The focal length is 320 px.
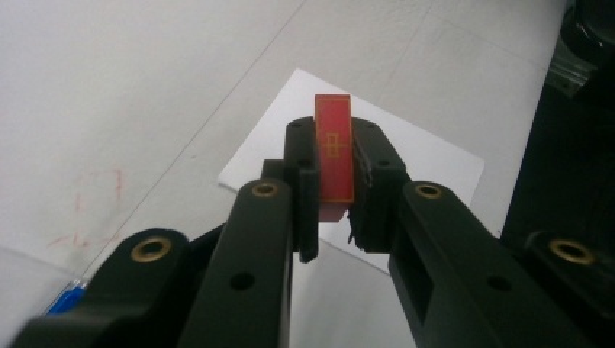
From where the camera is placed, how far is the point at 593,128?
0.238 meters

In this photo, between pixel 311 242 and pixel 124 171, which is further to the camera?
pixel 124 171

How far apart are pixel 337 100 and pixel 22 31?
0.252m

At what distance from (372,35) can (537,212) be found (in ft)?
0.570

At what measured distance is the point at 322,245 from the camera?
0.603 feet

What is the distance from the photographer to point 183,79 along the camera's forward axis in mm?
219

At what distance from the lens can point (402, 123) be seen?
0.723 ft

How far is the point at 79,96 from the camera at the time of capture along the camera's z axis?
207mm

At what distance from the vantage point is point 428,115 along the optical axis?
225 millimetres

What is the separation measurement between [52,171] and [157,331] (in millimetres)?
188

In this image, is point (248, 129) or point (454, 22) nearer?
point (248, 129)

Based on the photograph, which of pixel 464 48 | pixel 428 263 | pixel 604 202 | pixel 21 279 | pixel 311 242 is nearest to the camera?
pixel 428 263

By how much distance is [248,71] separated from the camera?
22.6 cm

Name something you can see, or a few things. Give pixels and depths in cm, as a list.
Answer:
- red block [334,150]: 10.5 cm

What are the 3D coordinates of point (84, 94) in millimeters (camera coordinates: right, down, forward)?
(-148, -53, 207)

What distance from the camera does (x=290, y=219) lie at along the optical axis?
72 millimetres

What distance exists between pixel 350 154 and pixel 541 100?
0.226m

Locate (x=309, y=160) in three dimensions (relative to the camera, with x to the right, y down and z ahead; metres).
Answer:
(0.001, -0.004, 0.090)
